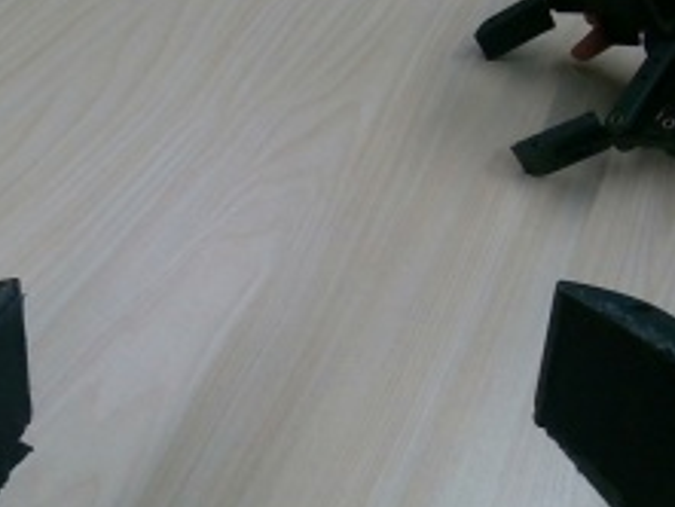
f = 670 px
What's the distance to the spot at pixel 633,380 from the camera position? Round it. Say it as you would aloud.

nine centimetres

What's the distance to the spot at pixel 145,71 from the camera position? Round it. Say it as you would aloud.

thirty-six centimetres

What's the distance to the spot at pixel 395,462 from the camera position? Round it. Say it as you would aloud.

twenty-six centimetres

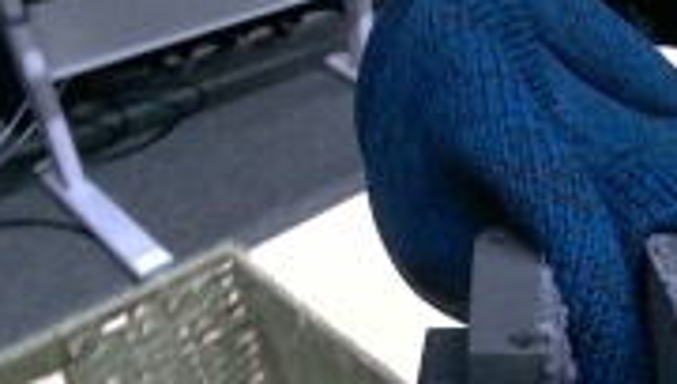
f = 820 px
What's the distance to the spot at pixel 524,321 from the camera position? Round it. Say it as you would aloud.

eight centimetres

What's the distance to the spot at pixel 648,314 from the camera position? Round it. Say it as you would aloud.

nine centimetres

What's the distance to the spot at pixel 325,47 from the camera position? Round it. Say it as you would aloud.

two hundred thirty-eight centimetres

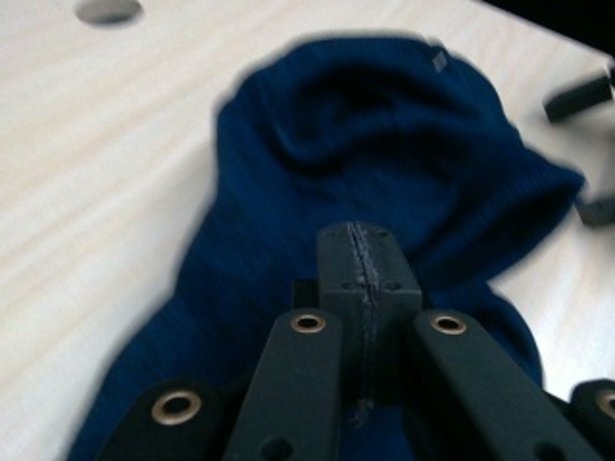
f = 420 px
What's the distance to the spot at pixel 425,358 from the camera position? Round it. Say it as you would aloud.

seven centimetres

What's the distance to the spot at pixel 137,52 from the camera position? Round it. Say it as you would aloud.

thirty centimetres

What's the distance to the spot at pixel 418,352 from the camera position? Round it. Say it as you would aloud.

seven centimetres

